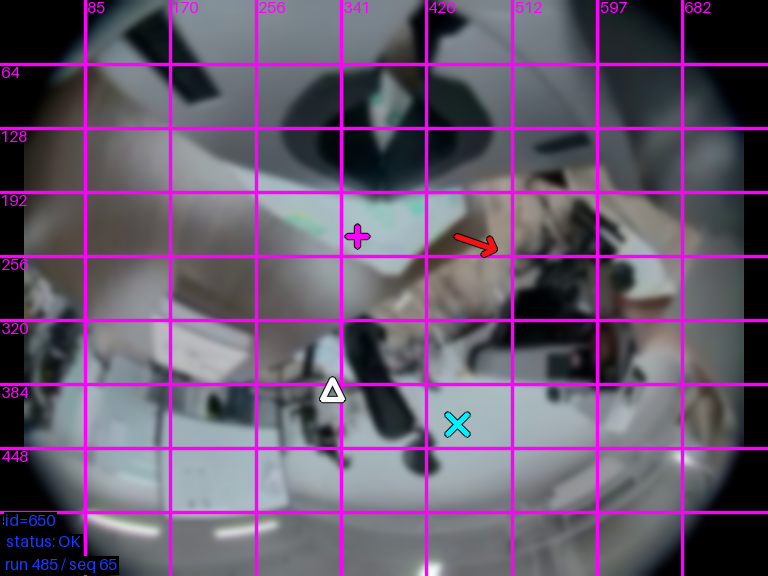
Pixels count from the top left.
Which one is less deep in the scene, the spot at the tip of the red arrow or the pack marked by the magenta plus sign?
The pack marked by the magenta plus sign.
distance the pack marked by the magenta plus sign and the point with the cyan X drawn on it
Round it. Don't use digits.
Three hundred fifteen centimetres.
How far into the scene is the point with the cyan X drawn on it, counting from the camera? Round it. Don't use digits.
Two hundred fourteen centimetres.
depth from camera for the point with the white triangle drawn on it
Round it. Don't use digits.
Three hundred fifty-seven centimetres.
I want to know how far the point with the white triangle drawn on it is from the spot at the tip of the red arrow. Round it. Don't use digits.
Four hundred ten centimetres.
